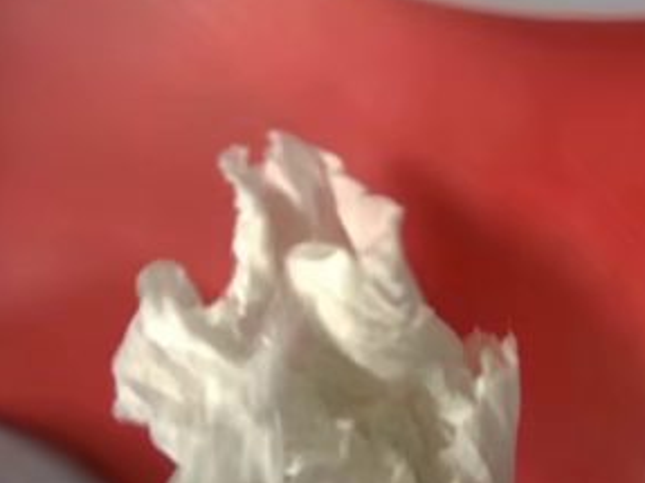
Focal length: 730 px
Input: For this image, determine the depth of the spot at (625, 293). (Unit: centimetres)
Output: 10.7
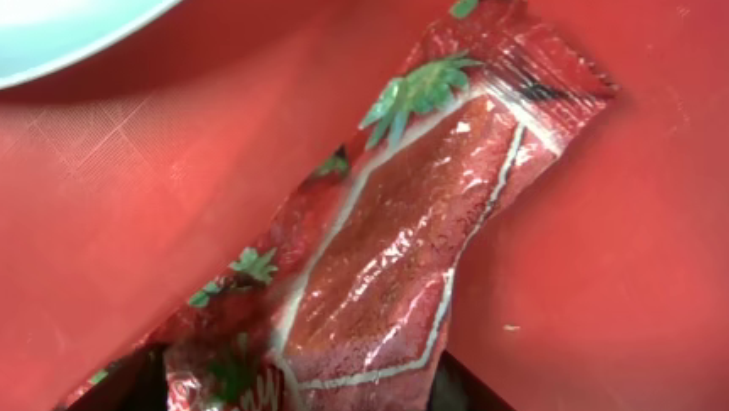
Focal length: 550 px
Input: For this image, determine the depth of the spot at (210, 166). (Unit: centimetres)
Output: 9.9
